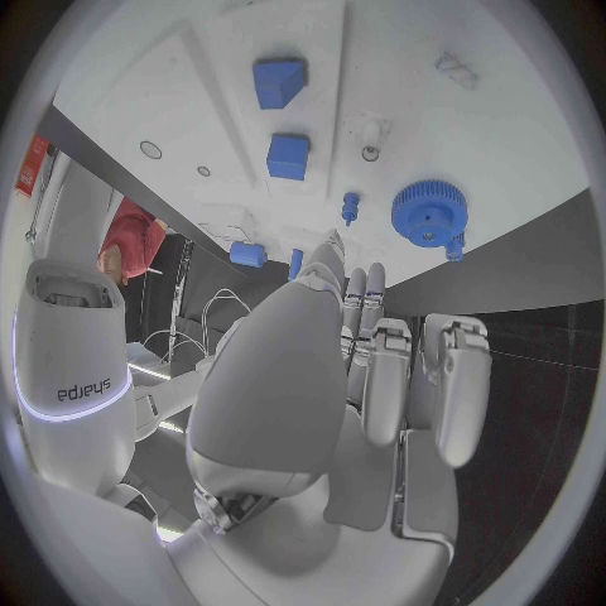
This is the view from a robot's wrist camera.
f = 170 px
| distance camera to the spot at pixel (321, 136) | 3.1 in |
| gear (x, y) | (431, 211) |
